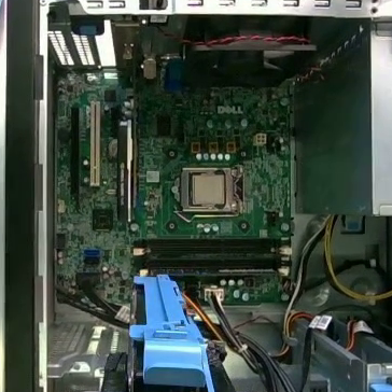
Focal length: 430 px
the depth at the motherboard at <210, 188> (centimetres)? Roughly 44.4 centimetres from the viewpoint.
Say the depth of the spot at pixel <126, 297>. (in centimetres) The depth is 43.0 centimetres.
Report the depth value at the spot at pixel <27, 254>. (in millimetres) 272 millimetres or so.
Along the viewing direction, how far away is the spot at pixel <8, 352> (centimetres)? About 26.7 centimetres from the camera.
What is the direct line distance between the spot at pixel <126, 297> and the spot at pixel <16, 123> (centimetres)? Estimated: 22.4 centimetres.
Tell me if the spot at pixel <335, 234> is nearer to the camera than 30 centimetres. no
